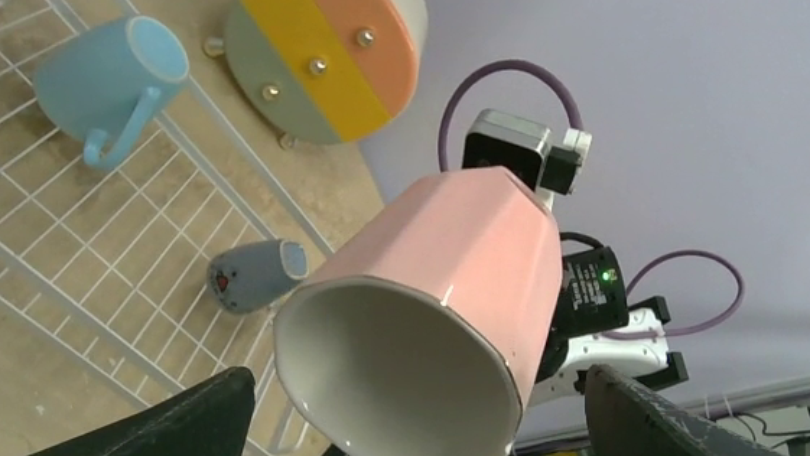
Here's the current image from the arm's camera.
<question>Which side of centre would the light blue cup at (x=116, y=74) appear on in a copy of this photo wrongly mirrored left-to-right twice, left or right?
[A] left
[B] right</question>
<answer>[A] left</answer>
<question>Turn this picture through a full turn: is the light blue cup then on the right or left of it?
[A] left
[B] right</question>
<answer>[A] left</answer>
